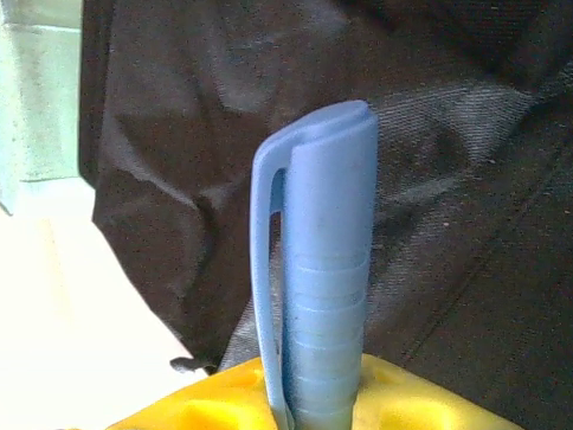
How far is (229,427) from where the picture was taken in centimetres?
7.3

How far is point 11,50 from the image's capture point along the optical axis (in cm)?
45.5

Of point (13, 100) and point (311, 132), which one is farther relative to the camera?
point (13, 100)

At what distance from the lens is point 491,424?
6.4cm

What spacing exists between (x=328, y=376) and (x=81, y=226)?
0.632m

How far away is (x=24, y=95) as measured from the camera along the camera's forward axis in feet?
1.541

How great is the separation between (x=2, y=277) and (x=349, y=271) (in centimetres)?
79.1

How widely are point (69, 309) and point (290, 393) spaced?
761mm

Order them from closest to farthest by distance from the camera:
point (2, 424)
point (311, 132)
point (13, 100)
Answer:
point (311, 132) → point (13, 100) → point (2, 424)

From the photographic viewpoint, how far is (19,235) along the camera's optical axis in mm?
746

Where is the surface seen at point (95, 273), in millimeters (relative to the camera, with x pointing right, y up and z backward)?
(-251, -76, -623)

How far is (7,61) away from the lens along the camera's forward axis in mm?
459

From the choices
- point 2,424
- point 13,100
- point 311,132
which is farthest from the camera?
point 2,424

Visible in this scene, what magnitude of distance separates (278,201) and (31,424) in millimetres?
800

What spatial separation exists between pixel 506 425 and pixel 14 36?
0.525 m

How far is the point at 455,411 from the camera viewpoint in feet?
0.223

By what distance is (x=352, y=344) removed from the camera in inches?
2.83

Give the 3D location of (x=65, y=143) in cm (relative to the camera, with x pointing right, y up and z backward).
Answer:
(-23.5, 7.6, -50.5)

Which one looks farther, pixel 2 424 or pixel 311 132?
pixel 2 424

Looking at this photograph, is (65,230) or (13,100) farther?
(65,230)

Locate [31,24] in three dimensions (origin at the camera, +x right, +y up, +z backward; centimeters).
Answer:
(-24.6, 18.4, -45.9)

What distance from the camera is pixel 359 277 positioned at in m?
0.068
